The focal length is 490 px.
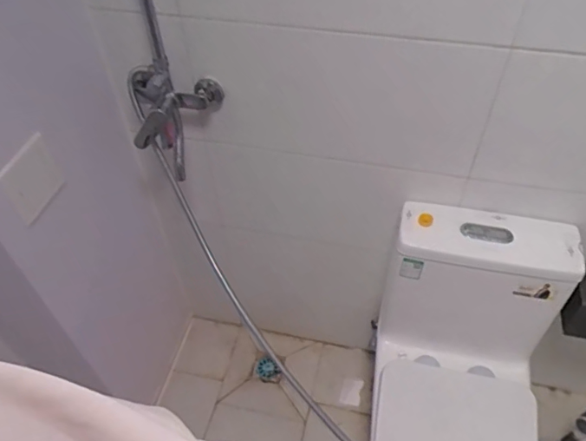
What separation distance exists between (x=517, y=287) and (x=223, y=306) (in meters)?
0.940

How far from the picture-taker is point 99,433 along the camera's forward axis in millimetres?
316

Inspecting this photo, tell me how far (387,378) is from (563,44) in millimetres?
843

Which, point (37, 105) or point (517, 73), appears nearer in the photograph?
point (517, 73)

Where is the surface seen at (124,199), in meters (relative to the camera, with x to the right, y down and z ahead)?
(-0.429, -0.054, 1.251)

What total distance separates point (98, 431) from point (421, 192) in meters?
0.915

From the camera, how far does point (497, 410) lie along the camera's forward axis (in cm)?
117.4

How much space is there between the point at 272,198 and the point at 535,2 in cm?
68.7

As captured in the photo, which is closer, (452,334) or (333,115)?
(333,115)

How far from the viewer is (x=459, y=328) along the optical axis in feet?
3.899

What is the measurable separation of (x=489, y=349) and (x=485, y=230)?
33.8cm

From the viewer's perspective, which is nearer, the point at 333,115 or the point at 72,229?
the point at 333,115

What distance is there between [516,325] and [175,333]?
959 mm

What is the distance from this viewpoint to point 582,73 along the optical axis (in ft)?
2.796

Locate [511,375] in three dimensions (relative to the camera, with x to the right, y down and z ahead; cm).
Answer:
(55.5, 39.4, 125.1)

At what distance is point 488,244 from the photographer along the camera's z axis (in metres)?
1.045

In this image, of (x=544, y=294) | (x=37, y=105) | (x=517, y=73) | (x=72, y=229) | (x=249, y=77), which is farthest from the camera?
(x=72, y=229)

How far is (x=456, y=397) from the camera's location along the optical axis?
47.42 inches

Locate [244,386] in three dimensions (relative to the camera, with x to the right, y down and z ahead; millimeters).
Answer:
(-159, 548, 1624)

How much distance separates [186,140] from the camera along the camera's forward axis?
3.553ft

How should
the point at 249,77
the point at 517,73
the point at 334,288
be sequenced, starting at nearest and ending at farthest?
the point at 517,73, the point at 249,77, the point at 334,288

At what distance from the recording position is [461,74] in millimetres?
909

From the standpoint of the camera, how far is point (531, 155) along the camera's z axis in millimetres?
995
